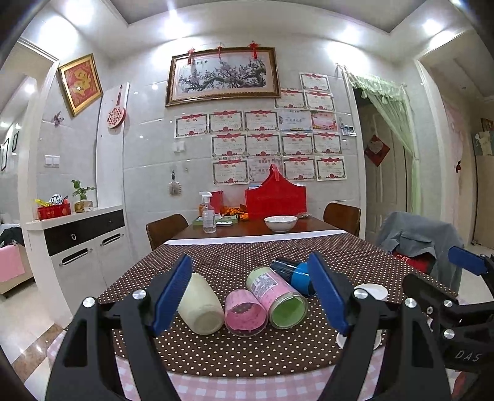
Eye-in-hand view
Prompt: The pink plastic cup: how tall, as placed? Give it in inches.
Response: Its top is 2.6 inches up.

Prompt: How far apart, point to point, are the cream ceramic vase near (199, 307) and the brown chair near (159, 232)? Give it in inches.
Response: I get 31.1 inches.

